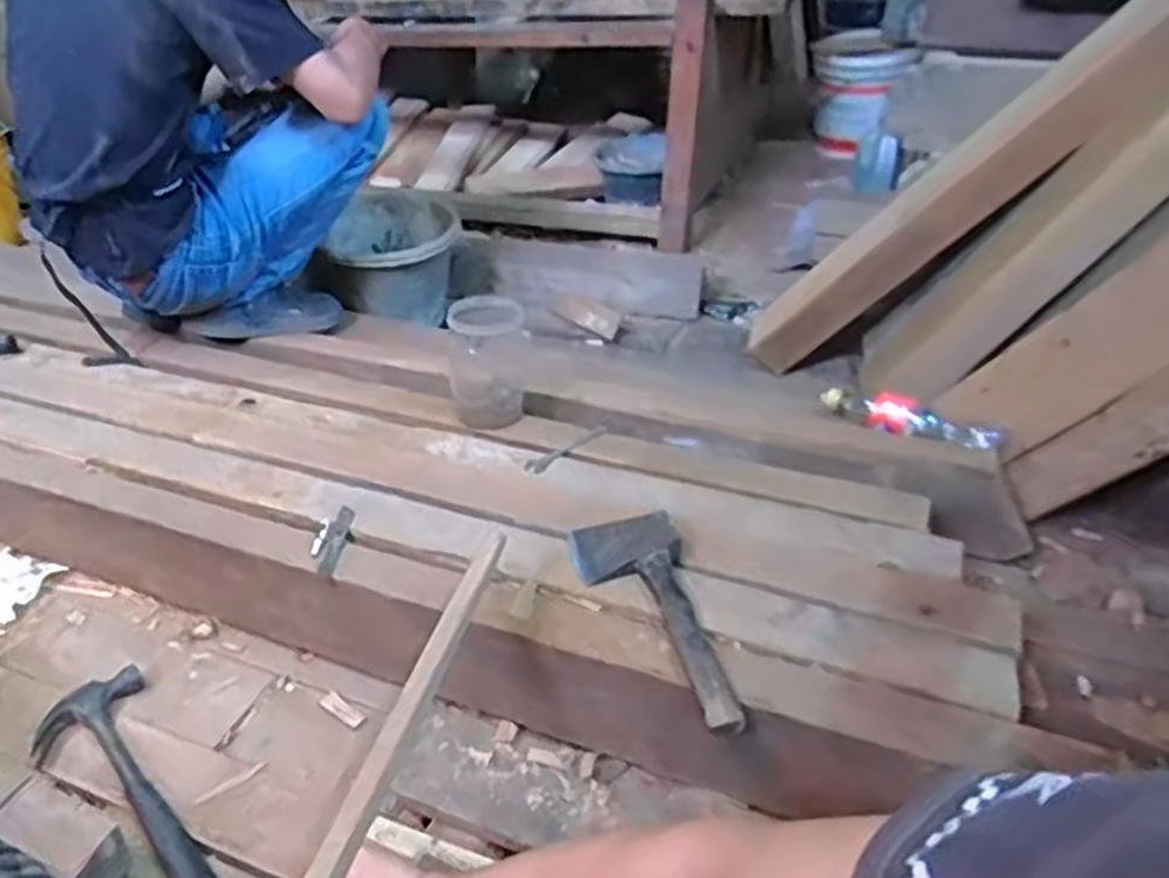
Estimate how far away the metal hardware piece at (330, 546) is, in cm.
95.1
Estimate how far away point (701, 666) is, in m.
0.79
